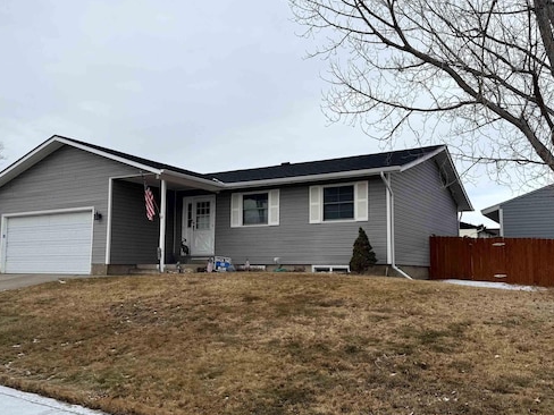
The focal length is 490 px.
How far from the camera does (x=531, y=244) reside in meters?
16.3

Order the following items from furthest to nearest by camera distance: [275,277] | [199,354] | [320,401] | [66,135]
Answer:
[66,135] > [275,277] > [199,354] > [320,401]

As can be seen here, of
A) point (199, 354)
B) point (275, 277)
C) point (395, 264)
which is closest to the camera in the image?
point (199, 354)

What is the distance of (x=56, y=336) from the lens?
820 cm

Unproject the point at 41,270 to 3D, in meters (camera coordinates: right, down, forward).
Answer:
(-8.24, 2.21, 17.16)

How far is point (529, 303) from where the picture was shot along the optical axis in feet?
29.4

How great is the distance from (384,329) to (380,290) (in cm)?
269

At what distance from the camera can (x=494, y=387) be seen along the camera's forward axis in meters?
4.99

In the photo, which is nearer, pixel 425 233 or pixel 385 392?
pixel 385 392

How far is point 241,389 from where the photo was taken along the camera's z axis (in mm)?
5328

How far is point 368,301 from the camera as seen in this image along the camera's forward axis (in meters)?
9.04

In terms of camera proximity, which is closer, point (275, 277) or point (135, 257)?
point (275, 277)

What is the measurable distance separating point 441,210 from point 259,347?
47.2 feet

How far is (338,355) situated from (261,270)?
986cm

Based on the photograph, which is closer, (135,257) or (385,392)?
(385,392)

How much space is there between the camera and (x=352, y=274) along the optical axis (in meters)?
13.0

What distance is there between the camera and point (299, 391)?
519 cm

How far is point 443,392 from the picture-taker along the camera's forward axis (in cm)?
493

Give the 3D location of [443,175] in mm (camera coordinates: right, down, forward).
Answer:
(6611, -1276, 19655)

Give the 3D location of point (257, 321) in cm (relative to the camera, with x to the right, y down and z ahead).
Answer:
(-33, 189, 809)

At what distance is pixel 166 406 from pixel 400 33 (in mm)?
10333

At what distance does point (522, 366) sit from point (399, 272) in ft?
28.9

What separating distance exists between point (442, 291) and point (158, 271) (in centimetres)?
892
